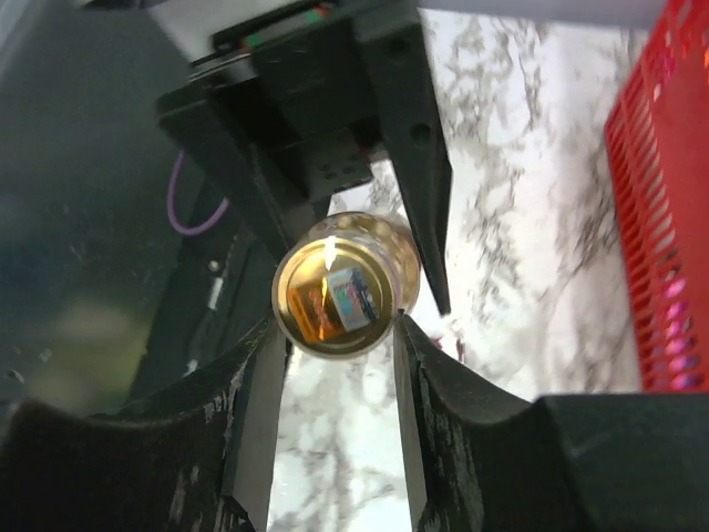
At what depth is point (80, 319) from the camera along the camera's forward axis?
0.483 m

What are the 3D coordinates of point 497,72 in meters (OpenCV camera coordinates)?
(0.187, -0.260, 0.574)

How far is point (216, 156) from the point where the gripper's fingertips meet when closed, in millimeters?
79

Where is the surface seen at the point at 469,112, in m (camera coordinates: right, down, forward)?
(0.143, -0.199, 0.555)

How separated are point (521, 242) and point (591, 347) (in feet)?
0.436

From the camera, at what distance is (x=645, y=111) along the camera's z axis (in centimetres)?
42.5

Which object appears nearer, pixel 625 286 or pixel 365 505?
pixel 365 505

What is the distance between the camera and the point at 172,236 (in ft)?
1.679

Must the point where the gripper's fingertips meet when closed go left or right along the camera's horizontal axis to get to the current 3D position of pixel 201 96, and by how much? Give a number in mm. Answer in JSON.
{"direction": "left", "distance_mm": 48}

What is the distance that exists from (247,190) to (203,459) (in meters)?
0.126

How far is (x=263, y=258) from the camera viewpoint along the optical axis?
49.8 cm

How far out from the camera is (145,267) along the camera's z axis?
50.0cm

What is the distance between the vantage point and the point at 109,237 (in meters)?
0.516

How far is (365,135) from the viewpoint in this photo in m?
0.198

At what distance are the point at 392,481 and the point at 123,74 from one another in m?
0.627

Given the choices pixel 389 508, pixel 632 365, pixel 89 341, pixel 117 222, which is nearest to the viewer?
pixel 389 508

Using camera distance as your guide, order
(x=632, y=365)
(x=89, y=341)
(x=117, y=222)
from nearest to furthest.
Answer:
(x=632, y=365), (x=89, y=341), (x=117, y=222)

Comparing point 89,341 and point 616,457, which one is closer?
point 616,457

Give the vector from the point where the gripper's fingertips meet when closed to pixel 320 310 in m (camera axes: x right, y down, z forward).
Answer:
(-0.005, -0.006, -0.014)

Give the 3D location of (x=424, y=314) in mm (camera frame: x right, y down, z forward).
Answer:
(72, 49, 469)

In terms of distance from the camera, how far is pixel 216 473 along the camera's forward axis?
7.3 cm

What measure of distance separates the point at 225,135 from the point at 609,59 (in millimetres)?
610

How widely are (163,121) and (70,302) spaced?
0.438m

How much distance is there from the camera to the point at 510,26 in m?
0.601

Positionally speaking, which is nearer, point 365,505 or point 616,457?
point 616,457

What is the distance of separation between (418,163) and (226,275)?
14.63 inches

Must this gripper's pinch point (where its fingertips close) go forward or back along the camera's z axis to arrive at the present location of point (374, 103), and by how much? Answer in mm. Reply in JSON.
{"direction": "forward", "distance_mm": 28}
